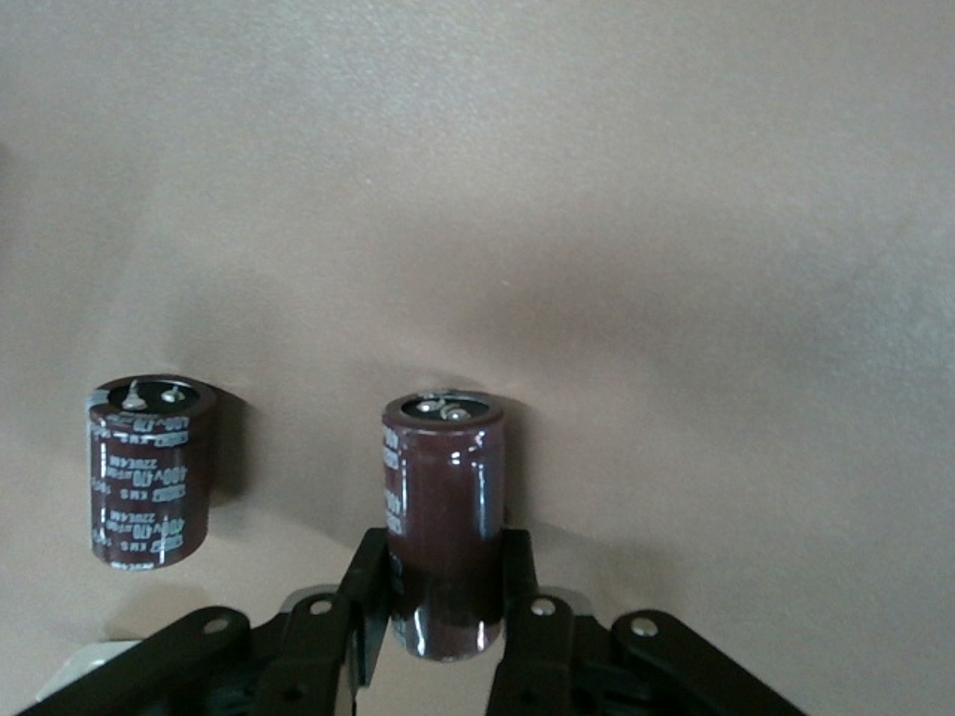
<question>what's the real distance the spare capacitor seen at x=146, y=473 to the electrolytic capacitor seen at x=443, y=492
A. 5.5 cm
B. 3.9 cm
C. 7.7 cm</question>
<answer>C</answer>
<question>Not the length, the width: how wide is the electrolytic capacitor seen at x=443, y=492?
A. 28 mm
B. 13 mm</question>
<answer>A</answer>
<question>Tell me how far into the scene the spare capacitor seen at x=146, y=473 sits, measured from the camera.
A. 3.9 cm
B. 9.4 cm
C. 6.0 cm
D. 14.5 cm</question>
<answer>D</answer>
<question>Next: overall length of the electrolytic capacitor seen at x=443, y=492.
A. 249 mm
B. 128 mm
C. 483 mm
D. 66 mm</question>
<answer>D</answer>
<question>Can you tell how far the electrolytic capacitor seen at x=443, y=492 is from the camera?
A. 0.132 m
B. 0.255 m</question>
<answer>A</answer>
